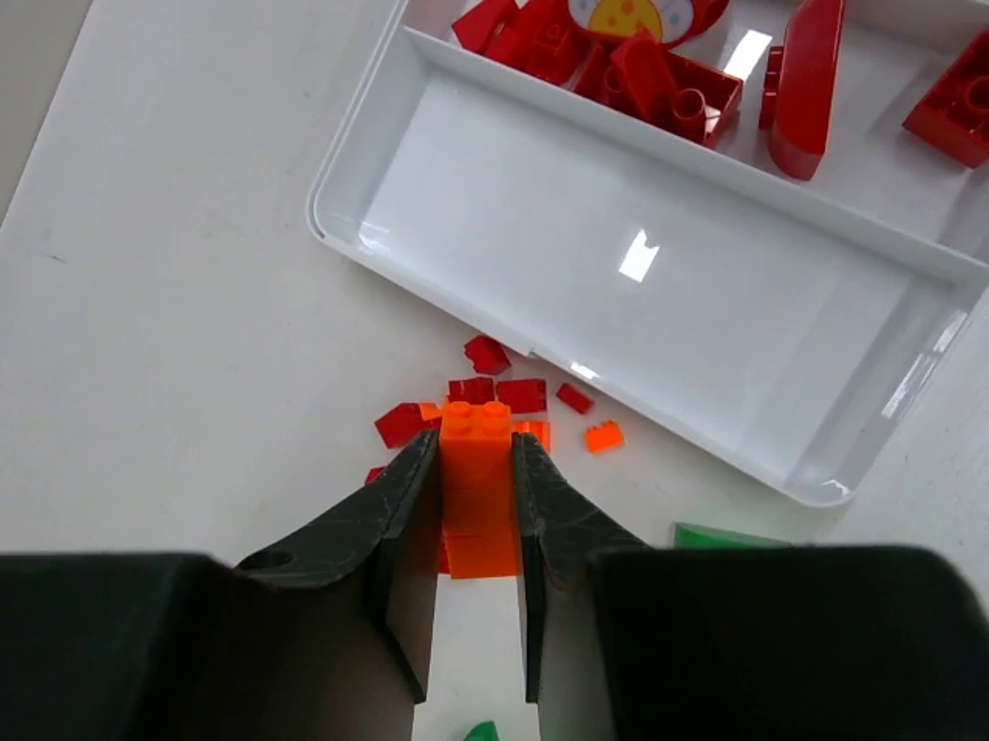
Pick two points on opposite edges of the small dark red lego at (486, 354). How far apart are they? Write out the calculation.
Actual size ≈ 2.1 cm
Edges: (476, 336), (497, 374)
Size in the image = √((497 - 476)² + (374 - 336)²) = 43 px
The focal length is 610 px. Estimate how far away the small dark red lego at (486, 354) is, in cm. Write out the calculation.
Distance from the camera = focal length × actual size / size in the image = 610 × 2.1 / 43 = 29.8 cm
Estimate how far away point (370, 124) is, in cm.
29.5
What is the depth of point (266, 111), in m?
0.35
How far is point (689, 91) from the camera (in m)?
0.24
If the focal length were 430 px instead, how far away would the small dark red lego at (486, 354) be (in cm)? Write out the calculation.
Distance from the camera = focal length × actual size / size in the image = 430 × 2.1 / 43 = 21.0 cm
